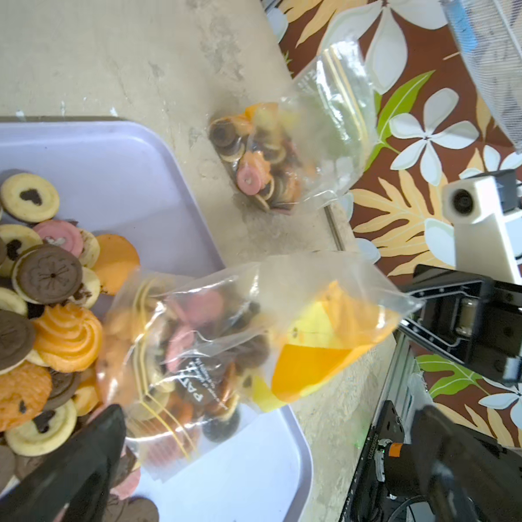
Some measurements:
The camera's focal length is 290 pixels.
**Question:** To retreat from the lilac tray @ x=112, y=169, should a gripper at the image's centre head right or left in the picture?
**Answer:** right

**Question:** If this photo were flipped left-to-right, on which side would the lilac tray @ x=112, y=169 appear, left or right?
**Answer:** right

